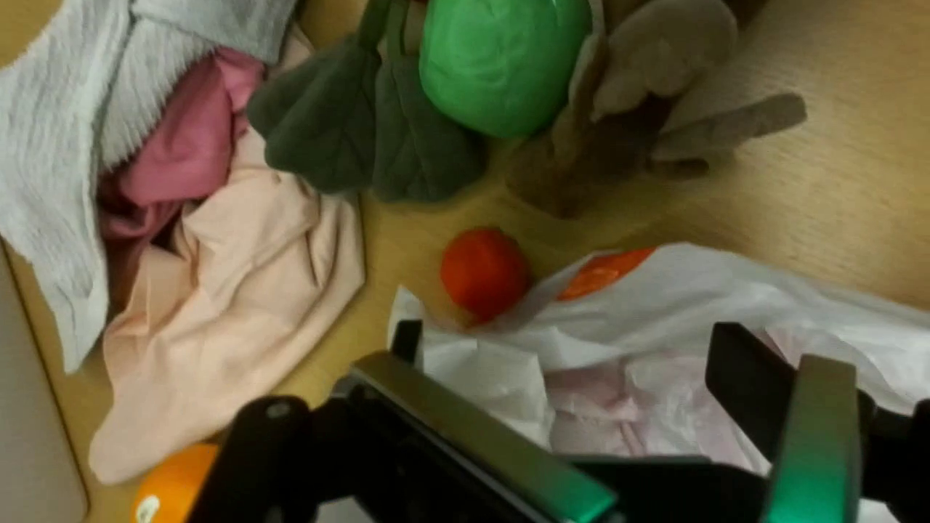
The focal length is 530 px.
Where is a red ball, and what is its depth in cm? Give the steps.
Position in the image: (484, 272)
Edges: (460, 233), (508, 310)
Apparent size = √((508 - 460)² + (310 - 233)²) = 91 px
Actual size ≈ 4.7 cm
Distance from the camera = focal length × actual size / apparent size = 530 × 4.7 / 91 = 27.4 cm
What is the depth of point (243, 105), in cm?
28.9
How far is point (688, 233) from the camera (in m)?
0.271
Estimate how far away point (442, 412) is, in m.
0.095
